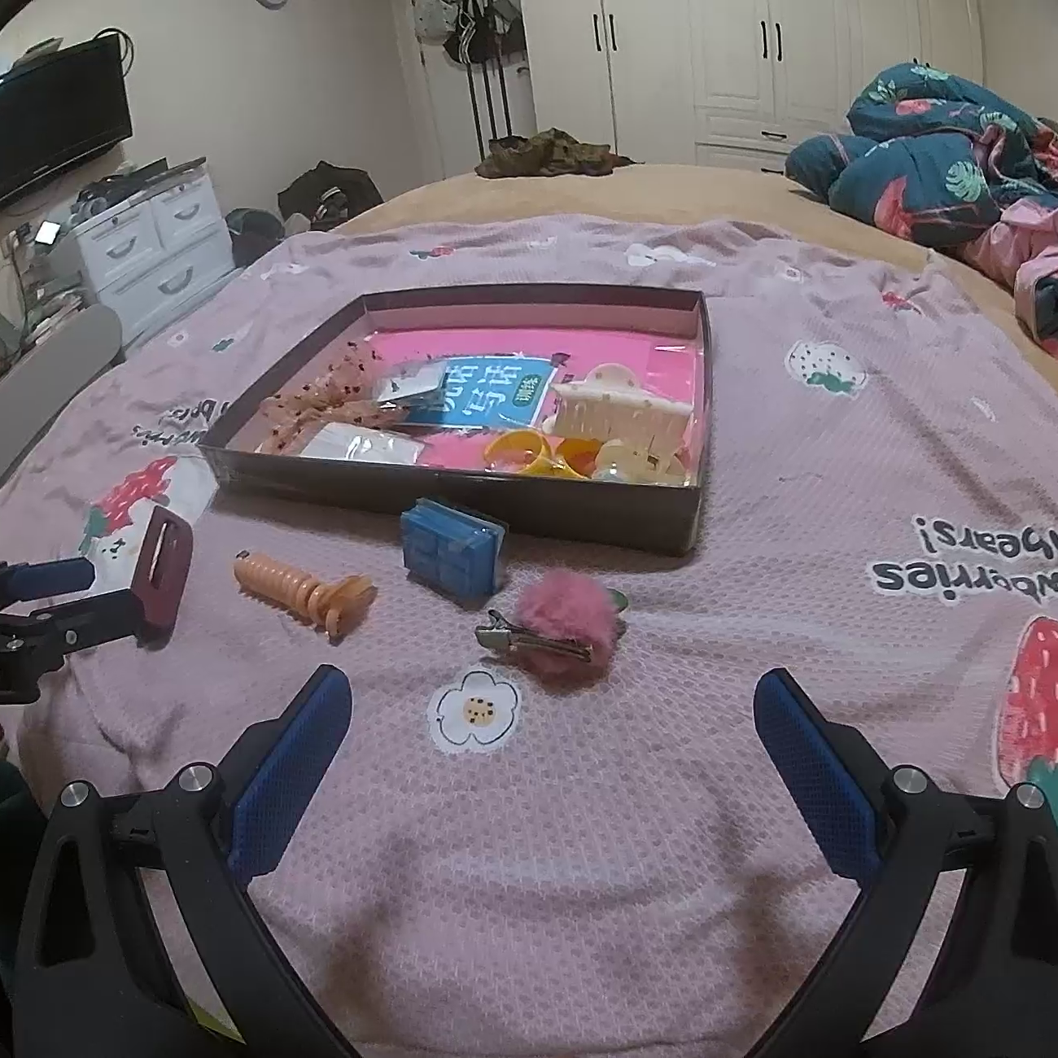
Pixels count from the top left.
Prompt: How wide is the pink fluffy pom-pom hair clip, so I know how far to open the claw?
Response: approx. 3.9 cm

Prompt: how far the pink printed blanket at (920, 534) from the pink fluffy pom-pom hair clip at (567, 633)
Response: approx. 18.6 cm

